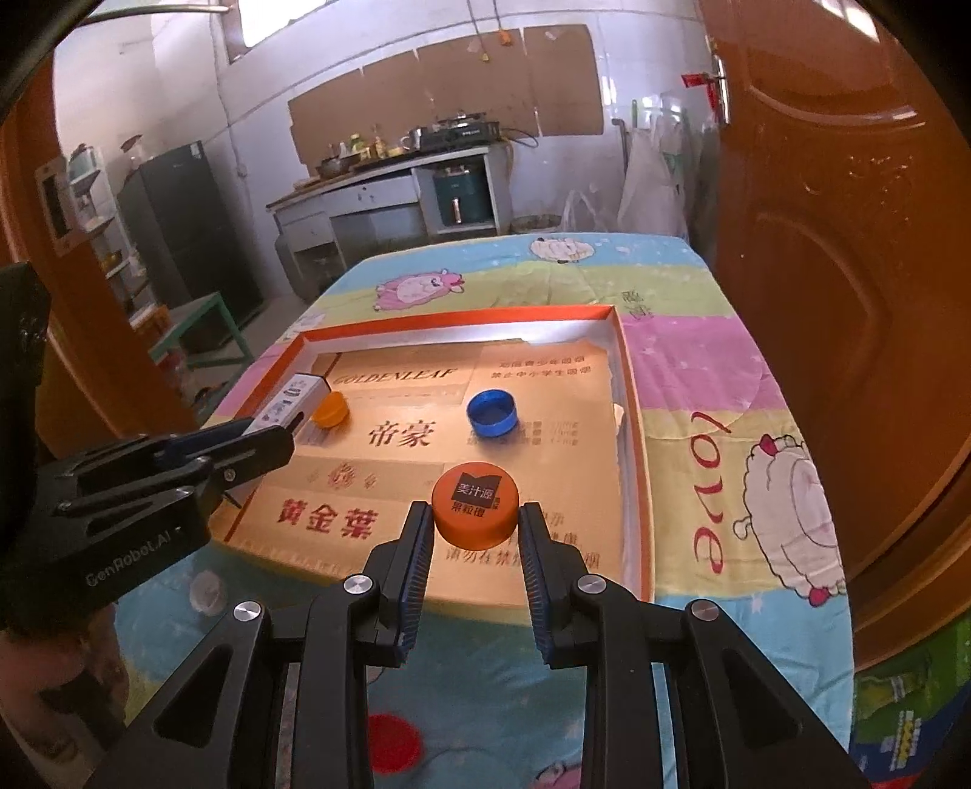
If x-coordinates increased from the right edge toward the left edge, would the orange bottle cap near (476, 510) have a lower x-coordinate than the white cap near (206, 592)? yes
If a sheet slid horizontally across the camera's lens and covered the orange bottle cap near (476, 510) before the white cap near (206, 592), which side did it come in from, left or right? right
